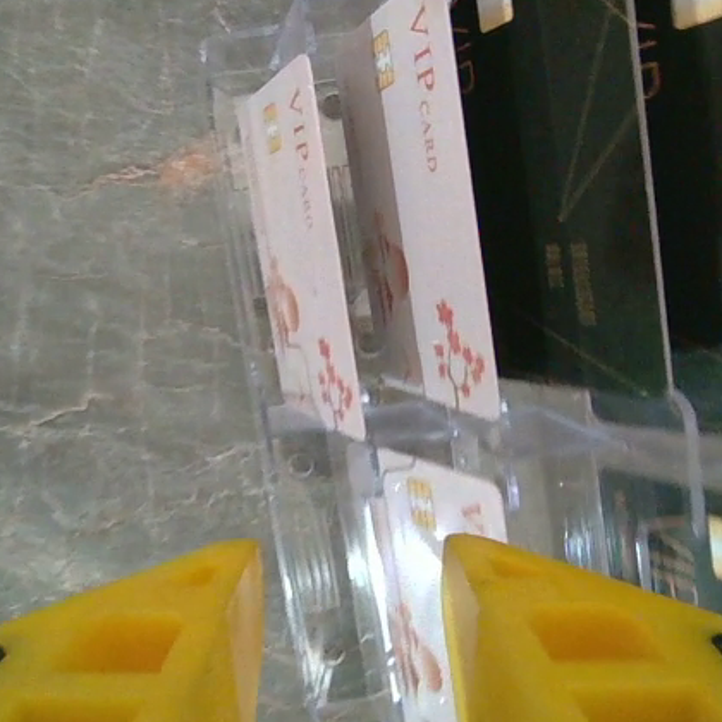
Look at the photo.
**Question:** the move, not forward, that aims the claw at the beige VIP card located at (399, 78) (centimeters)? Use signs: + is left and up.
**Answer:** [-1.0, +5.5]

**Question:** What is the remaining forward travel for the fingers to reach the beige VIP card located at (399, 78) (centimeters)?
**Answer:** 7.8

